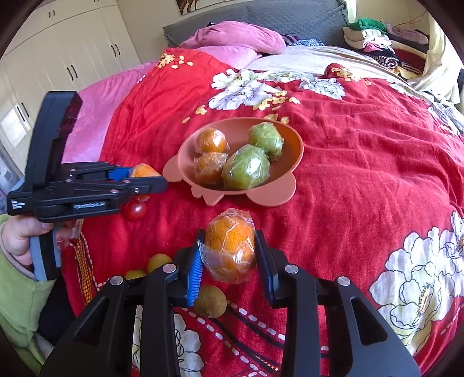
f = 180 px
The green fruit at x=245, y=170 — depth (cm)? 15.7
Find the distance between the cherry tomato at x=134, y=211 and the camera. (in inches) 7.5
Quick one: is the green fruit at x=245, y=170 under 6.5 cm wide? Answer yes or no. Yes.
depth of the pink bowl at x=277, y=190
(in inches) 6.1
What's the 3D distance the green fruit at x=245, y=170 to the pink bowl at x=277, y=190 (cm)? 3.4
